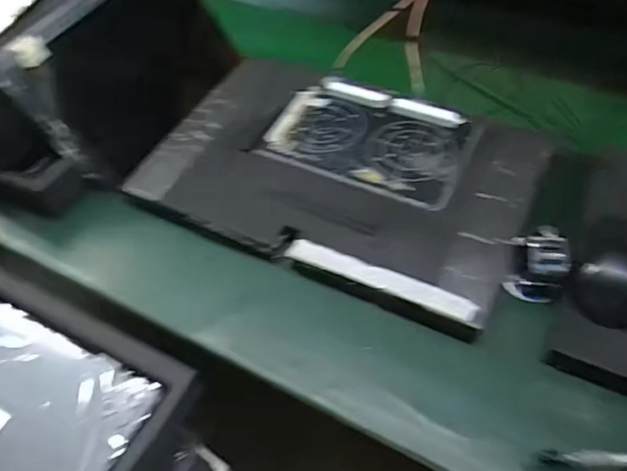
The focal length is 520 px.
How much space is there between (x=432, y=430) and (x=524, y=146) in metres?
0.302

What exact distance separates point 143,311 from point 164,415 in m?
0.117

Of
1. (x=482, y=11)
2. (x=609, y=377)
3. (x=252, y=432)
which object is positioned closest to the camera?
(x=609, y=377)

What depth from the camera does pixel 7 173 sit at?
0.547 m

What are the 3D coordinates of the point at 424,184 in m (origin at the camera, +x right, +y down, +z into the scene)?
(0.111, -0.051, 0.517)

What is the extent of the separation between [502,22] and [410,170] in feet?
1.727

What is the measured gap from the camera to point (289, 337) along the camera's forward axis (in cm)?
45.4

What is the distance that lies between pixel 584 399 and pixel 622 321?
0.073 m

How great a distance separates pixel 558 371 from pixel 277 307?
24.4cm

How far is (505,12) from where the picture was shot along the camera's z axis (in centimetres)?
88.8

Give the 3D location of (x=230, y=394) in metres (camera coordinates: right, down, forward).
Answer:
(-0.123, 0.235, 0.767)

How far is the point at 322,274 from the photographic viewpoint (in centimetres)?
48.5

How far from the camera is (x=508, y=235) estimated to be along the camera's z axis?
49.0cm

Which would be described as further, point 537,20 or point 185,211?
point 537,20

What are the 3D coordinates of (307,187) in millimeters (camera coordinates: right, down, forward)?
(-6, -48, 519)

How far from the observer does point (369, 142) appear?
55.8 centimetres

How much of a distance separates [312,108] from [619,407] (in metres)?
0.412

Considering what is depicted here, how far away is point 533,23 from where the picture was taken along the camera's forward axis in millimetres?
855

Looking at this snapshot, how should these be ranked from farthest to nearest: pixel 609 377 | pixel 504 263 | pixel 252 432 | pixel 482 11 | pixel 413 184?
pixel 482 11 → pixel 252 432 → pixel 413 184 → pixel 504 263 → pixel 609 377

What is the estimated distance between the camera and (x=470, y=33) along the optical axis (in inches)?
37.47

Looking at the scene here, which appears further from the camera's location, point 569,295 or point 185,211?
point 185,211

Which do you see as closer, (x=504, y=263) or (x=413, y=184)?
(x=504, y=263)

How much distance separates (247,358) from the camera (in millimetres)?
451
